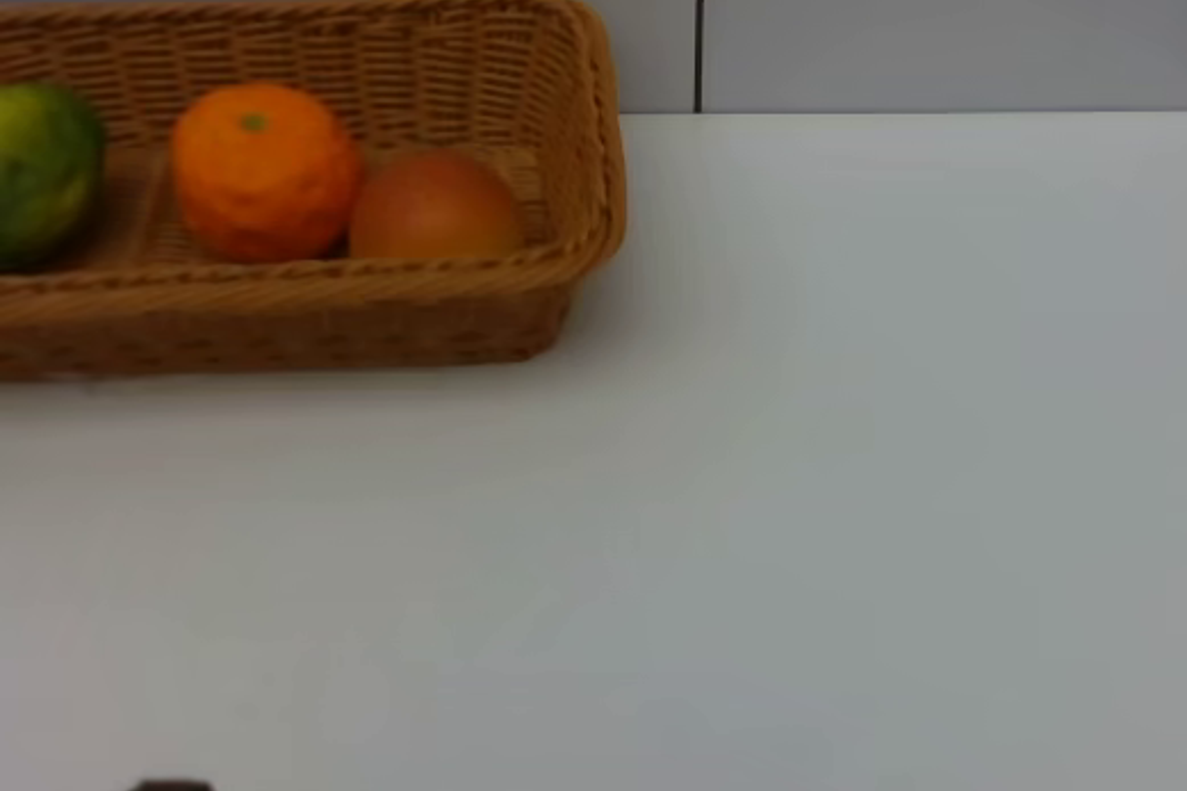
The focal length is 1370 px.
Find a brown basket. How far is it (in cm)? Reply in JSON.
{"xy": [497, 76], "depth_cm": 61.3}
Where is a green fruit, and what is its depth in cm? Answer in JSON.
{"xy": [53, 135], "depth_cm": 51.9}
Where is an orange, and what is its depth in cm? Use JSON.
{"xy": [265, 162], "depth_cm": 52.1}
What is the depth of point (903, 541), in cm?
48.1
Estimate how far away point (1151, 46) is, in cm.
64.2
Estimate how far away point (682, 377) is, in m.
0.538
